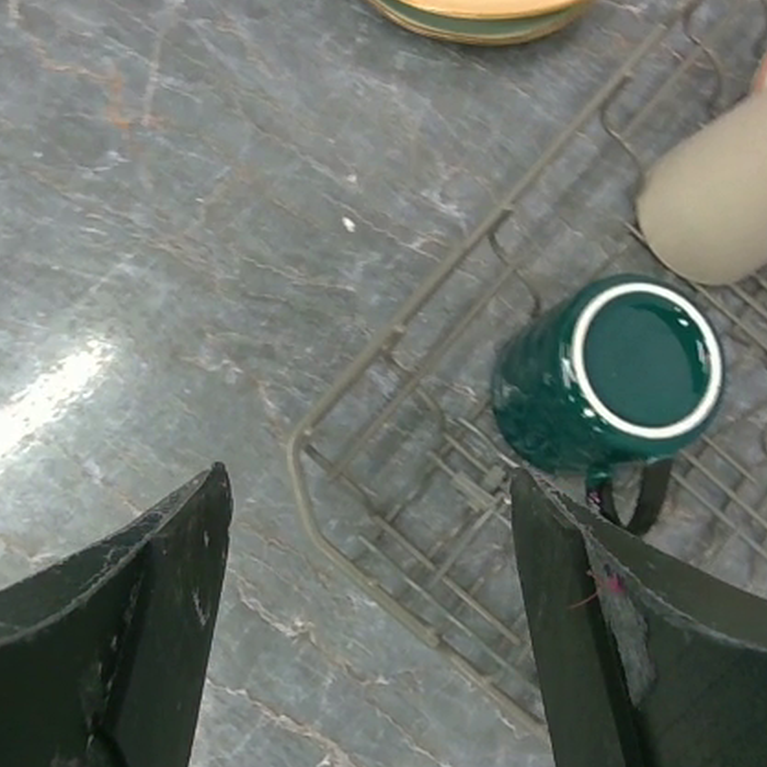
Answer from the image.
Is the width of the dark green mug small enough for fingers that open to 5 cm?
No.
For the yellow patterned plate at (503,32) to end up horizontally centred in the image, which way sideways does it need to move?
Left.
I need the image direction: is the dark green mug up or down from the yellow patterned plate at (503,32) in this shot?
Down.
